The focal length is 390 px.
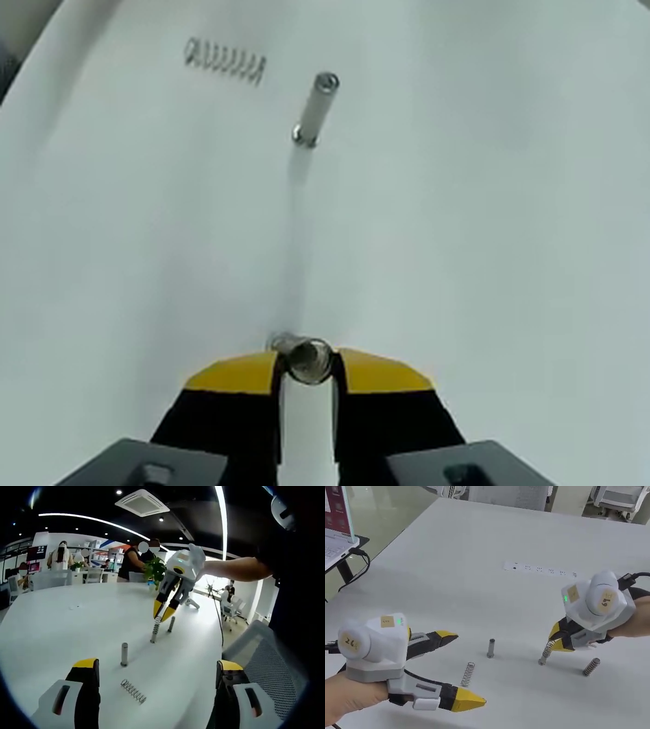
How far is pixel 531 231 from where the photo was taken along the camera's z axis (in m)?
0.25

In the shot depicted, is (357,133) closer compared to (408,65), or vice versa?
(357,133)

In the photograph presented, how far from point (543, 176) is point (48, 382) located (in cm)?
35.0

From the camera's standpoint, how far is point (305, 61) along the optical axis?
0.24 m

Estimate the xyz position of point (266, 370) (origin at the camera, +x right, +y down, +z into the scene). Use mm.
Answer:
(-15, 35, 100)

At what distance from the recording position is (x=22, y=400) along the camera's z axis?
6.01 inches

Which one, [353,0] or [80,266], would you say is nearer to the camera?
[80,266]

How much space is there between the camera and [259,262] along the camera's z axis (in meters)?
0.20

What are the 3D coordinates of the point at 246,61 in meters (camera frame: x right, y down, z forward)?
(-0.049, -0.115, 0.226)

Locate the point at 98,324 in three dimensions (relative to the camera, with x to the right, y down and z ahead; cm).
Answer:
(-11.4, 4.6, 17.4)

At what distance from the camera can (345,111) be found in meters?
0.23

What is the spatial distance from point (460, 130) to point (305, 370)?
0.665 ft

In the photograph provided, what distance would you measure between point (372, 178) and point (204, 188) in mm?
97

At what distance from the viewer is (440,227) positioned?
23.1cm

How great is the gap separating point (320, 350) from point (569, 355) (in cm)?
21.4

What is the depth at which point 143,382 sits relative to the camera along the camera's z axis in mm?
174

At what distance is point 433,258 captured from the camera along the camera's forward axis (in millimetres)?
226

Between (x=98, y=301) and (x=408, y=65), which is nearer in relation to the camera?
(x=98, y=301)

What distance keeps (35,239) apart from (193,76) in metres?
0.14

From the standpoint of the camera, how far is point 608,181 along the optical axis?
28.5cm

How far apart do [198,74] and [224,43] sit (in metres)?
0.03

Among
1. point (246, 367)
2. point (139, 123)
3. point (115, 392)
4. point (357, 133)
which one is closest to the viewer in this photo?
point (246, 367)

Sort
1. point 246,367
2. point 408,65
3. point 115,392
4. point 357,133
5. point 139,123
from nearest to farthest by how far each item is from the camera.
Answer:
point 246,367
point 115,392
point 139,123
point 357,133
point 408,65
